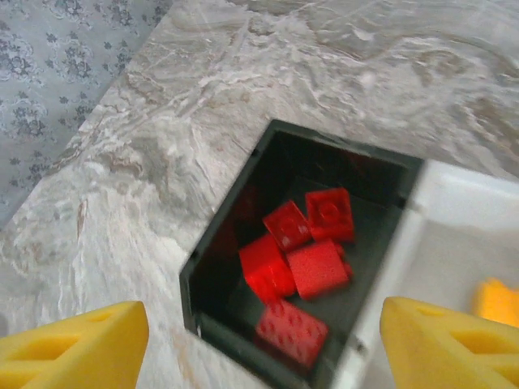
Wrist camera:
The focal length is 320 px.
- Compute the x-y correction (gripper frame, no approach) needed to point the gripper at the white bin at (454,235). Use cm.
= right by 15 / down by 6
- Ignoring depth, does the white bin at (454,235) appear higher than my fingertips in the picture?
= yes
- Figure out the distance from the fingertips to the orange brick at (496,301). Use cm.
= 18
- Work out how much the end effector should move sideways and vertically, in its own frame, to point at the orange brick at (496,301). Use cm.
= right by 15 / down by 7
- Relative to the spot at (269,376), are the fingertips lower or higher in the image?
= higher
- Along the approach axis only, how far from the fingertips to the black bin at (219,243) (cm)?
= 13
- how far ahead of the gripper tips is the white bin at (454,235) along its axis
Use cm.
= 14
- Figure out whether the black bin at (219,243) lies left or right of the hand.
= left
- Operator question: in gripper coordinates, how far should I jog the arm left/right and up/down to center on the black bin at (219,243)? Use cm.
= left by 3 / down by 6
